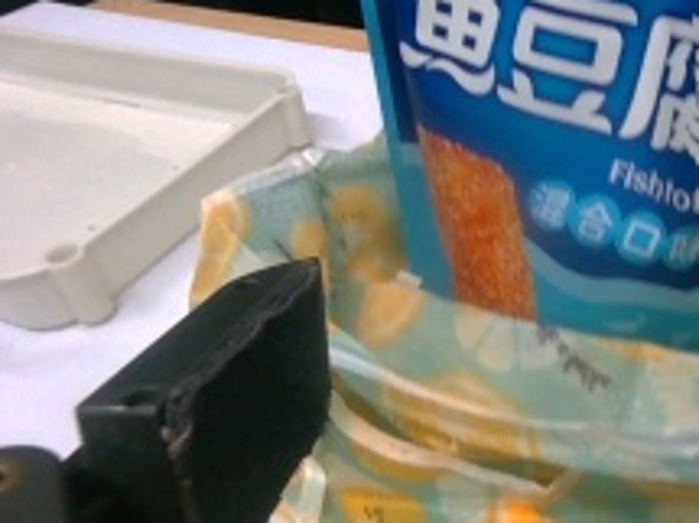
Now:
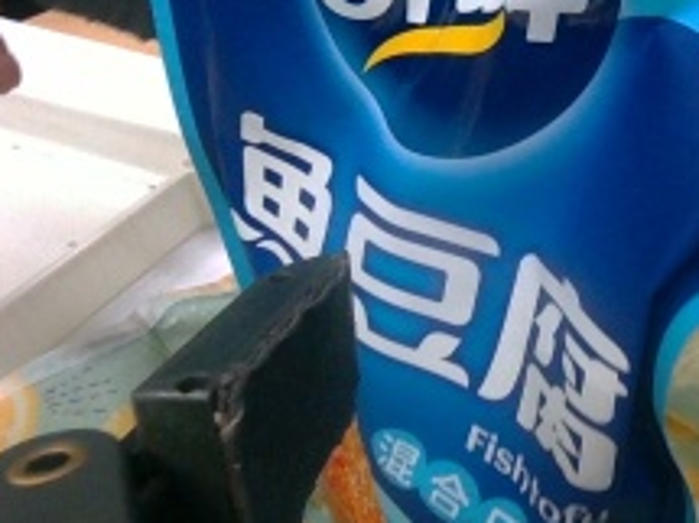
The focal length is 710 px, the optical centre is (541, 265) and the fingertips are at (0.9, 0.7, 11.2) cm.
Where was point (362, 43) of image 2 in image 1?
out of view
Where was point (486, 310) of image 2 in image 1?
[625, 68]
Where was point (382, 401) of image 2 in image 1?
[540, 156]
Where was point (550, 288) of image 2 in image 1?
[680, 31]
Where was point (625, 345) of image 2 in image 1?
out of view
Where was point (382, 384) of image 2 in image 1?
[541, 143]
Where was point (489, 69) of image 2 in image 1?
out of view
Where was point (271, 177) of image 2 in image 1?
[442, 7]
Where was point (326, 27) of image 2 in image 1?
out of view
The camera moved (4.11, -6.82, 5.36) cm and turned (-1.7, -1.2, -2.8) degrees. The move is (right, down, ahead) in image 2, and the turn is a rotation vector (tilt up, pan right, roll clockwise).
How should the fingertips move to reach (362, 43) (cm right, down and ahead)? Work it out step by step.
Match in image 1: out of view, so can't triangulate
Depth by eye ≈ 13.4 cm
Right of the camera = (x - centre x) * depth / focal length = (362 - 541) * 13.4 / 710 = -3.4 cm
Down from the camera = (y - centre y) * depth / focal length = (43 - 265) * 13.4 / 710 = -4.2 cm
From the fingertips = (right, down, depth) - fingertips = (-3.4, -4.2, 13.4) - (0.9, 0.7, 11.2) = (-4.3, -4.9, 2.2) cm
Would closing now pinch that exact spot? no
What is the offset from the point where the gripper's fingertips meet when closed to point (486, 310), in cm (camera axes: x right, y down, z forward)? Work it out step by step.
Match in image 1: (625, 68)
Lens distortion: small
Without the rotation = (625, 68) rotated by (1.7, 1.2, 2.8) degrees = (651, 49)
Disparity in y = 49 - 310 = -261 px
Pixels from centre = 49 - 265 = -216 px
Depth = (focal length * move down - pixels from centre * move ahead) / disparity = (710 * (-6.82) - (-216) * 5.36) / (-261) = (-4842.2 - (-1157.76)) / (-261) = -3684.44 / (-261) = 14.1 cm
Right of the camera = (x - centre x) * depth / focal length = (486 - 541) * 14.1 / 710 = -1.1 cm
Down from the camera = (y - centre y) * depth / focal length = (310 - 265) * 14.1 / 710 = 0.9 cm
From the fingertips = (right, down, depth) - fingertips = (-1.1, 0.9, 14.1) - (0.9, 0.7, 11.2) = (-2.0, 0.2, 2.9) cm
Would closing now pinch that exact spot? no
